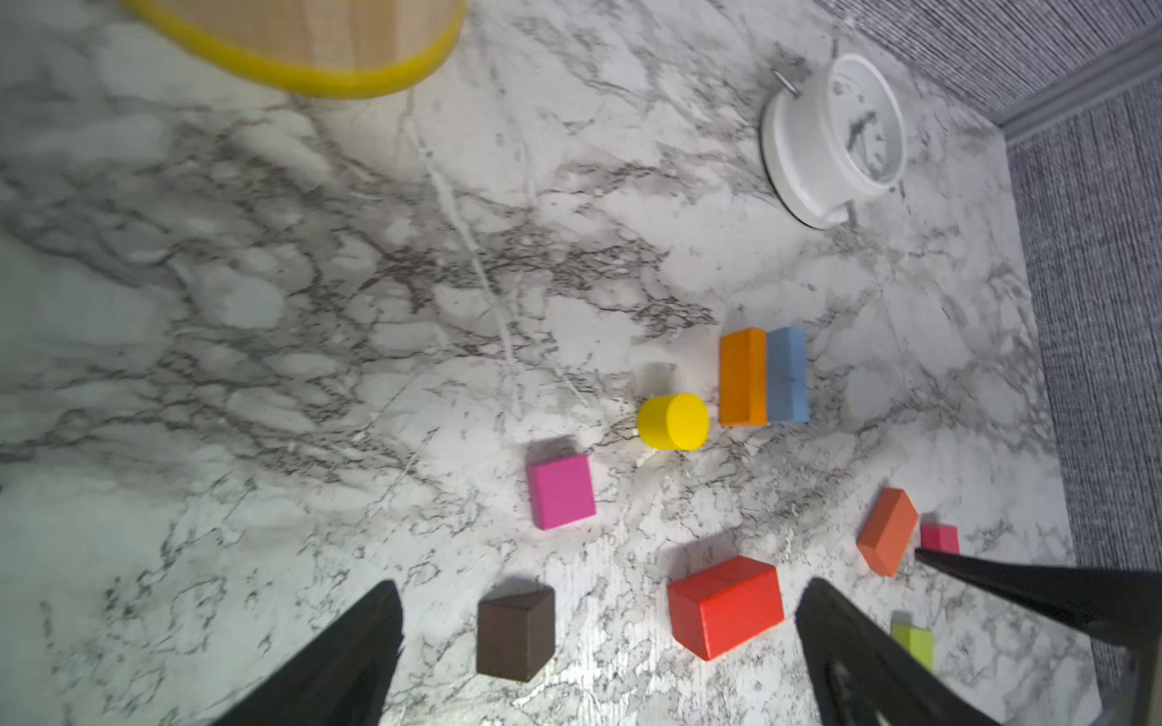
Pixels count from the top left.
> From the camera's angle, does the brown block seen at column 518, row 618 head right if it's pushed away from the small orange block seen at column 885, row 535?
a) yes b) no
b)
> If the small orange block seen at column 885, row 535 were pushed sideways until it fit snugly against the yellow cylinder seen at column 672, row 417, which way would it travel in the photo, left or right?
a) right b) left
b)
> Measuring sideways from the light-blue brick seen at column 788, row 339, which edge of the frame, right or left, could a ruler reach in the shortest distance?
a) right b) left
a)
> If the photo were read like a map with north at the top, which of the small orange block seen at column 885, row 535 or the light-blue brick seen at column 788, row 339 would be further north?
a) the small orange block b) the light-blue brick
b)
